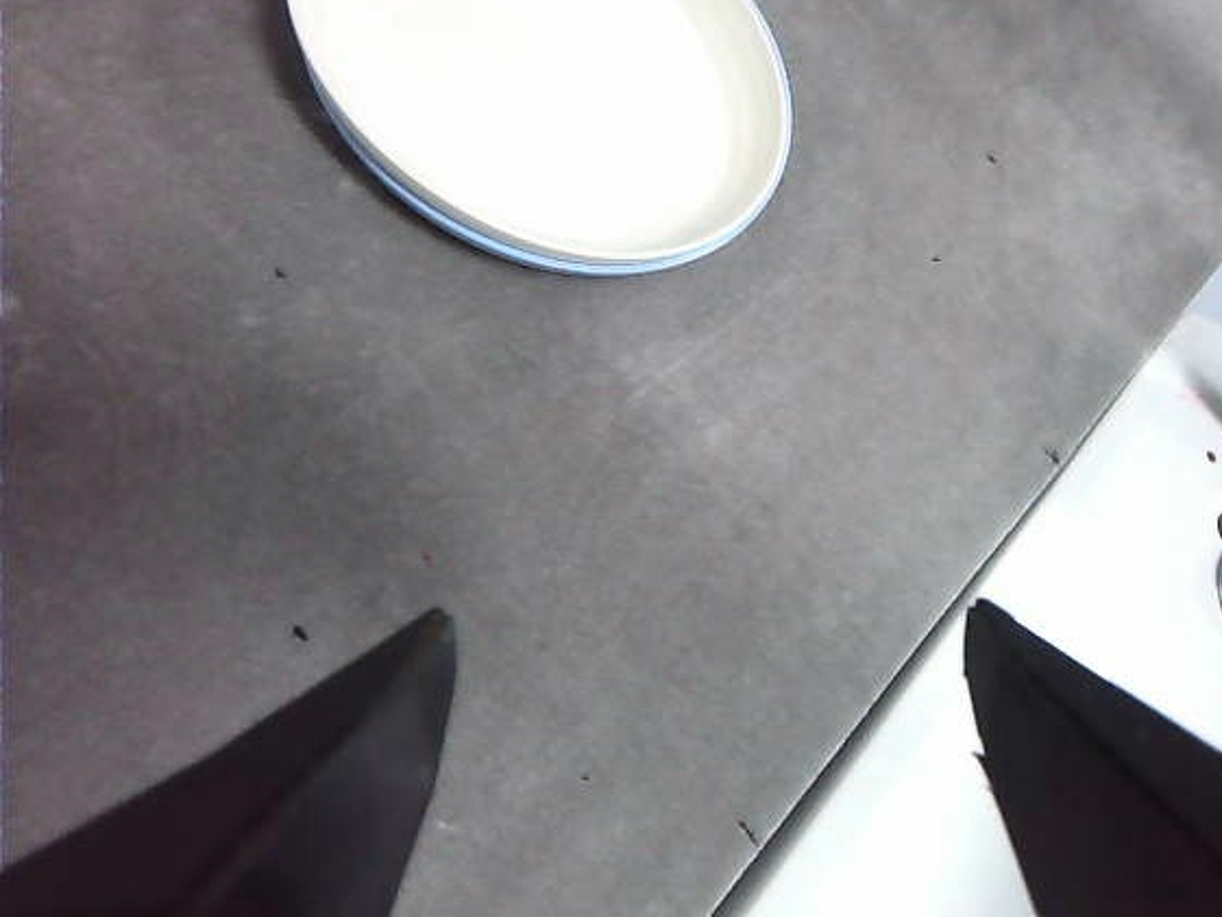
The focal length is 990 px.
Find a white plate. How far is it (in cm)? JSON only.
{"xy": [536, 59], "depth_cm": 41.5}
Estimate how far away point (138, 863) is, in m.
0.07
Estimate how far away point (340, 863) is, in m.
0.09
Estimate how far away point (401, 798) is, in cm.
10.5
